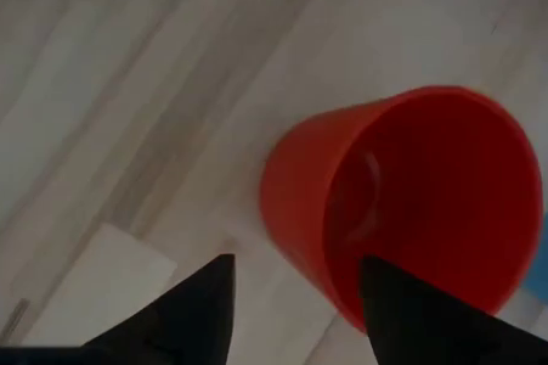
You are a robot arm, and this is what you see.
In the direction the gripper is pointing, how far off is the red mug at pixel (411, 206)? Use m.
0.088
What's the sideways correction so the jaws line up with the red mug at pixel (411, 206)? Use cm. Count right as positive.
+6.0
